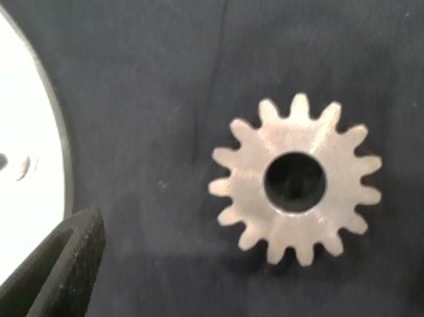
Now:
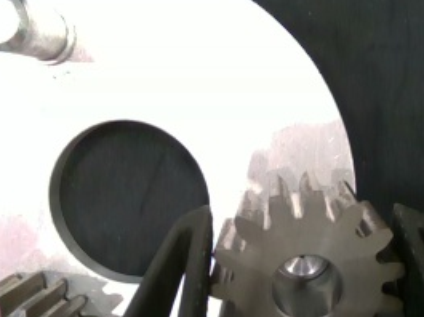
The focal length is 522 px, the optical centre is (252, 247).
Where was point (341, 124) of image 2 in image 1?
[11, 30]
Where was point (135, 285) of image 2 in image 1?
out of view
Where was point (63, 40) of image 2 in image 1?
out of view
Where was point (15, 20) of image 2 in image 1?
out of view
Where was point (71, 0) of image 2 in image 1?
out of view
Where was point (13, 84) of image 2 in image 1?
out of view
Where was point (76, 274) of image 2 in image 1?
out of view
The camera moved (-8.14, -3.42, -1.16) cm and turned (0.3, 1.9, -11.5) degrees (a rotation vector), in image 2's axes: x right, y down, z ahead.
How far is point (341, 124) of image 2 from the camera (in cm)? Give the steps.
Match in image 1: (11, 30)
Lens distortion: small
With the camera's turn undone = (11, 30) rotated by (-0.3, -1.9, 11.5) degrees = (39, -16)
Disparity in x = 39 - 341 = -302 px
Pixels from centre = 39 - 252 = -213 px
Depth = (focal length * move right - pixels from centre * move ahead) / disparity = (522 * (-8.14) - (-213) * (-1.16)) / (-302) = (-4249.08 - 247.08) / (-302) = -4496.16 / (-302) = 14.9 cm
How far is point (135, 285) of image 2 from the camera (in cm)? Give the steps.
Match in image 1: out of view, so can't triangulate
Depth ≈ 16.6 cm
